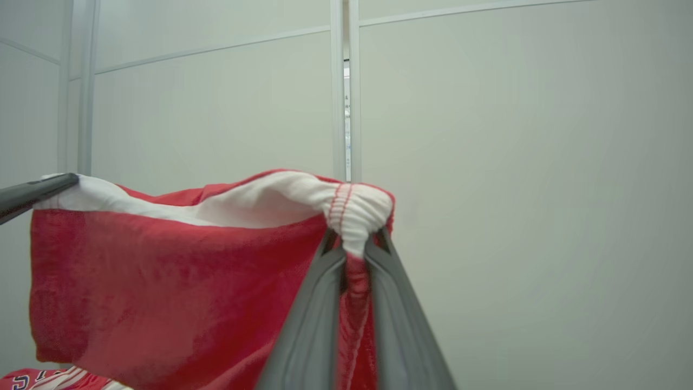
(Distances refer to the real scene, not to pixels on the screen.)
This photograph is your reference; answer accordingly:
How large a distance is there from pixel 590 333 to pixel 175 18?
4.998 feet

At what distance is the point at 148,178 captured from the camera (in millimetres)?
898

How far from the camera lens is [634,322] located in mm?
631

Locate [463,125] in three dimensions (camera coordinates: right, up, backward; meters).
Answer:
(0.325, 0.189, -0.730)

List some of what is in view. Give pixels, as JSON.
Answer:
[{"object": "garment", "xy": [162, 292]}]

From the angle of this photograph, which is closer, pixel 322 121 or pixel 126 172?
pixel 322 121

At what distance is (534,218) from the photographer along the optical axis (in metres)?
0.69

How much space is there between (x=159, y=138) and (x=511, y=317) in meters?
1.20

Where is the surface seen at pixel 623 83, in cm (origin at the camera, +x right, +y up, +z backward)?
(72.5, 28.9, -65.3)

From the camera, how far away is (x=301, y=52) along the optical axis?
802 mm

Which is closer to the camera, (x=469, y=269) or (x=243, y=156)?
(x=469, y=269)

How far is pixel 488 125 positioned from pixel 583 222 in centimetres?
34.6

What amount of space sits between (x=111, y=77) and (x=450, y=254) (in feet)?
4.26

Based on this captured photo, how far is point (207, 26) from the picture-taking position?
0.83m

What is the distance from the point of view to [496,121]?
2.340 ft

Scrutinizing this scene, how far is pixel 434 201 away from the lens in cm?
73.8

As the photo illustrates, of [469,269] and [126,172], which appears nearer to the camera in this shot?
[469,269]

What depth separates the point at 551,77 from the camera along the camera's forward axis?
68.9 cm
